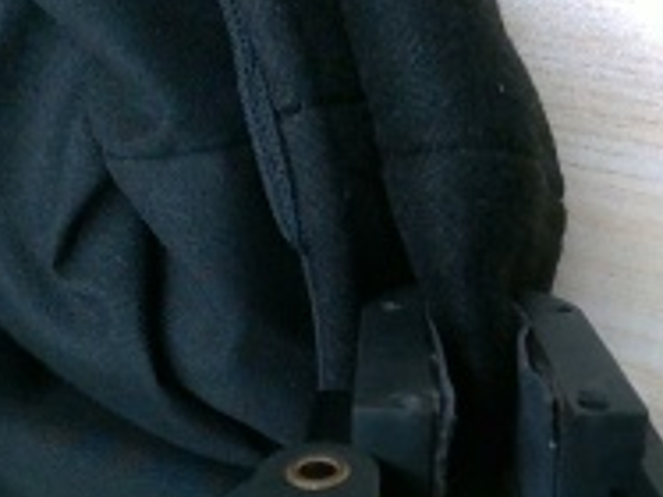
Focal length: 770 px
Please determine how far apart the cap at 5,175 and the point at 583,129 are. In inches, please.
4.0 in
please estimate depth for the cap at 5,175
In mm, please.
133 mm
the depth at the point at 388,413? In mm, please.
73 mm
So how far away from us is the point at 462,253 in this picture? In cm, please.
9.5 cm
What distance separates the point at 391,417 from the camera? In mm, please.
73 mm
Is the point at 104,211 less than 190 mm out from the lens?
Yes
